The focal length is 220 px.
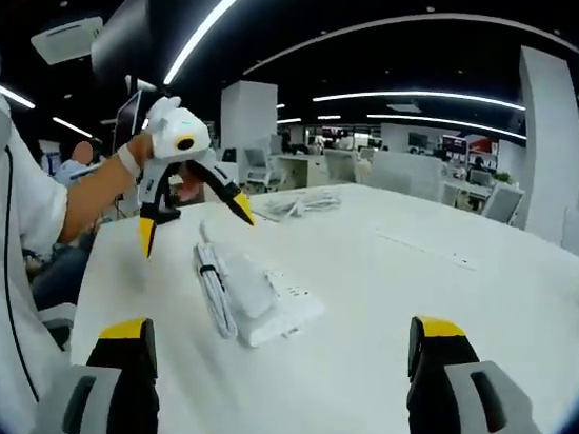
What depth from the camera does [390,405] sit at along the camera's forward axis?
114mm

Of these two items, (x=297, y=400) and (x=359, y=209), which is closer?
(x=297, y=400)

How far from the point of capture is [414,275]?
11.98 inches

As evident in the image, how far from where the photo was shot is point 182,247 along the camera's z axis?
0.386 meters

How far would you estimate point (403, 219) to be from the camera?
583mm

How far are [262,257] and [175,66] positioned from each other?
447.3 cm

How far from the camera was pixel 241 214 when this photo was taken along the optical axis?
0.312 metres

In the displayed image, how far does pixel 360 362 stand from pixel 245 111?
519.7 centimetres

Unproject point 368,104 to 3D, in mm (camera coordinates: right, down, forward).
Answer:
(1927, -2726, 4651)

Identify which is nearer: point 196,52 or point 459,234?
point 459,234

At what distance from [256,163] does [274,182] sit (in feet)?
1.308

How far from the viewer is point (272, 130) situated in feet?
16.313

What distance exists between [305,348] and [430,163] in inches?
45.31

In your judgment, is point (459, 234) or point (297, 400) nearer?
point (297, 400)

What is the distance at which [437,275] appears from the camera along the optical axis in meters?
0.298

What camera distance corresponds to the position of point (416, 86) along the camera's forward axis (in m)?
3.470

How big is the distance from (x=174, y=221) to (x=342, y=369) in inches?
20.46

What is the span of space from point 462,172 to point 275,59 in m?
4.177

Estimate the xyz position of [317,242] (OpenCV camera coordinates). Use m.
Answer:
(0.054, 0.049, 0.423)

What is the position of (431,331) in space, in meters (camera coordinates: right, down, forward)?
(0.066, 0.051, 0.077)

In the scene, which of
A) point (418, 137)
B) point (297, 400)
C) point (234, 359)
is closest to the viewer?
point (297, 400)

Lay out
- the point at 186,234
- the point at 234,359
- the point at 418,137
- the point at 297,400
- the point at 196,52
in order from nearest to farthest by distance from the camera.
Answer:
the point at 297,400
the point at 234,359
the point at 186,234
the point at 196,52
the point at 418,137

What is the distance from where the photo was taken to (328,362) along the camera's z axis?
0.540 ft
